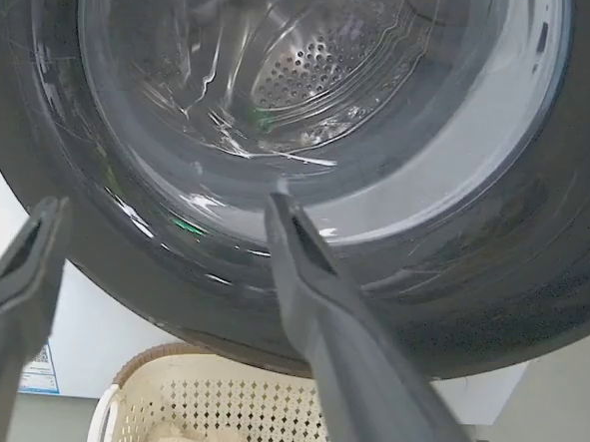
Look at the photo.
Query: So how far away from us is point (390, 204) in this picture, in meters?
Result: 0.459
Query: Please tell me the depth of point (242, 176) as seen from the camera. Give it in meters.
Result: 0.454
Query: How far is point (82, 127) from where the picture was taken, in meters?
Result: 0.366
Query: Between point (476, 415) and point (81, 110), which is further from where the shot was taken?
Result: point (476, 415)
